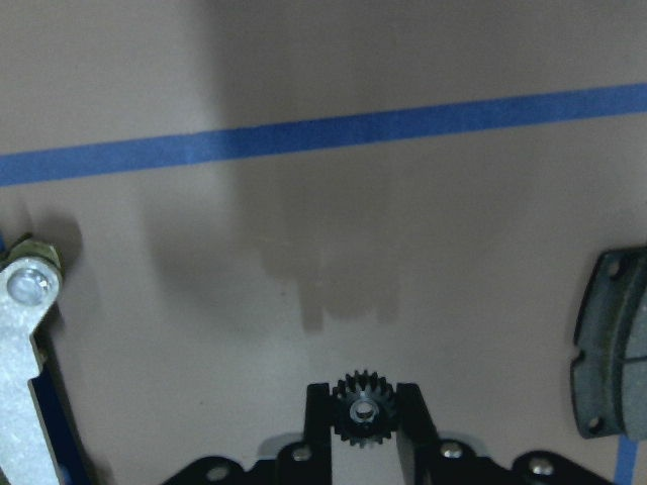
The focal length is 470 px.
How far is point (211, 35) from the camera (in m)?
0.144
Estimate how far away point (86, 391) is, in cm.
18.4
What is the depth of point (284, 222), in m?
0.168
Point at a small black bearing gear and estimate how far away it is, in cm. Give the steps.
Position in the image: (365, 398)
Endpoints: (363, 372), (366, 442)
Apparent size = sqrt((366 - 363)^2 + (442 - 372)^2) = 70 px
Real size ≈ 2.1 cm
Depth = focal length * real size / apparent size = 470 * 2.1 / 70 = 14.1 cm
